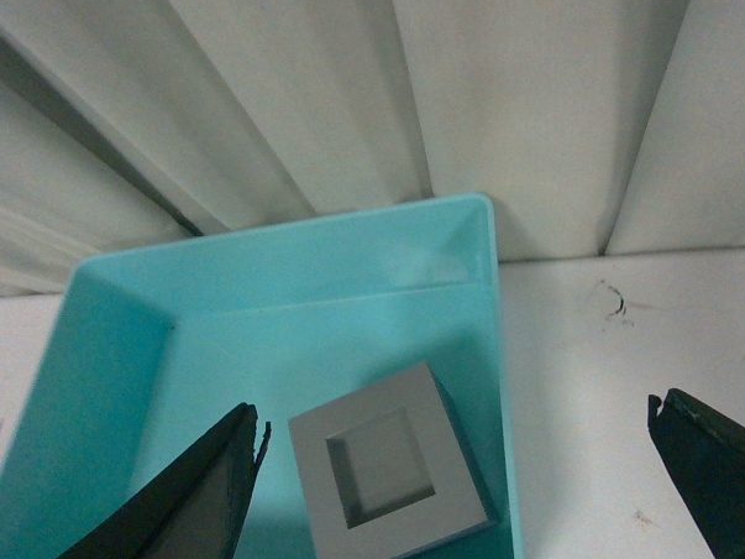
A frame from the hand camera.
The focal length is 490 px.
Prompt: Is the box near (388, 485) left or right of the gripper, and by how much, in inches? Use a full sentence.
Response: The side-to-side move that centers the gripper on the box near (388, 485) is 0.5 inches to the left.

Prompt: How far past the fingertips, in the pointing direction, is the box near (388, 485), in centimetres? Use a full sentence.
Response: Along the gripper's pointing direction, the box near (388, 485) lies ahead of the fingertips by 10.3 centimetres.

